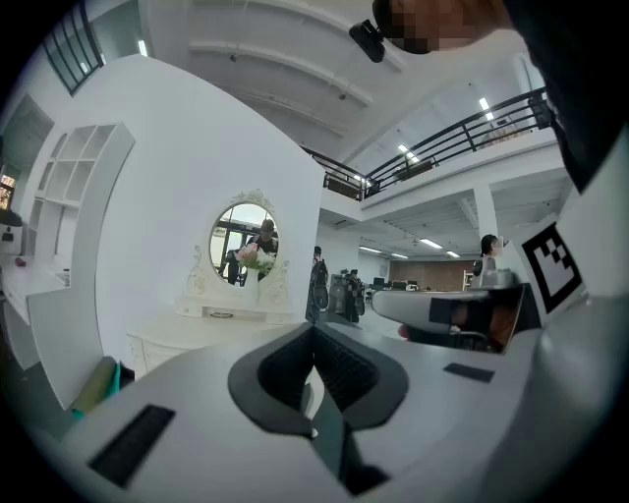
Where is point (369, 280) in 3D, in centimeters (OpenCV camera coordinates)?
(171.3, 89.9, 439.7)

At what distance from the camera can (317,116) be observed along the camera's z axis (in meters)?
2.845

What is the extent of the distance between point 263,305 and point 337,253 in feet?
10.171

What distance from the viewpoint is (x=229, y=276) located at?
33.47 inches

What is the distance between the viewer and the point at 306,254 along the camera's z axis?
1.049 metres

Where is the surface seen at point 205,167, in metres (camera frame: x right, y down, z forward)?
(-0.699, -0.547, 0.763)

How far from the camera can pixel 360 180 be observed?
9.803 feet

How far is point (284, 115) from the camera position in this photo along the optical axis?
2.971 meters

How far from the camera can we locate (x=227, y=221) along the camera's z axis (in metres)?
0.851

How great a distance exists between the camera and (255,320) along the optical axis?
0.820 meters

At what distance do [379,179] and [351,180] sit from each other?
2.012 ft

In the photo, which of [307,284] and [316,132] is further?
[316,132]

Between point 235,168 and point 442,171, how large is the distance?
238.8cm

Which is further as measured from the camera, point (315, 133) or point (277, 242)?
point (315, 133)

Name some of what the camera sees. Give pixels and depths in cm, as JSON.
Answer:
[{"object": "dressing table", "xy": [211, 329], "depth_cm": 60.7}]

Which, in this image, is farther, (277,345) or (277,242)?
(277,242)

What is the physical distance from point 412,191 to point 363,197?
1.114 metres

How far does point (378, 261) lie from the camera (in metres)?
4.585
